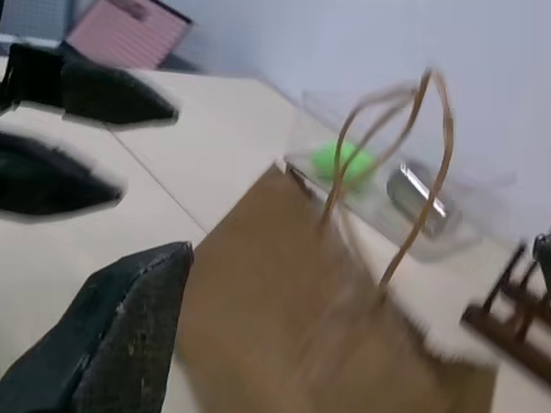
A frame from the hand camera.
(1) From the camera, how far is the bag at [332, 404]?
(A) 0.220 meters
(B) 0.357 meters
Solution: (A)
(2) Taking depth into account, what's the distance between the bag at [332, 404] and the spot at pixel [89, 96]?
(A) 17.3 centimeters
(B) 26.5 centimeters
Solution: (A)
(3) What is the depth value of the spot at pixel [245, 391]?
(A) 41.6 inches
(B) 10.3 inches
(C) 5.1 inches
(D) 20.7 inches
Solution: (B)
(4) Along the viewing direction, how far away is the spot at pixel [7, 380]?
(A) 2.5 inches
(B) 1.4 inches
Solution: (A)
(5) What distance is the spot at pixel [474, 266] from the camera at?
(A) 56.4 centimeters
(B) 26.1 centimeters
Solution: (A)
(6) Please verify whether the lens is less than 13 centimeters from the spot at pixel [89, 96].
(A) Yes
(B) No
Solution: (B)
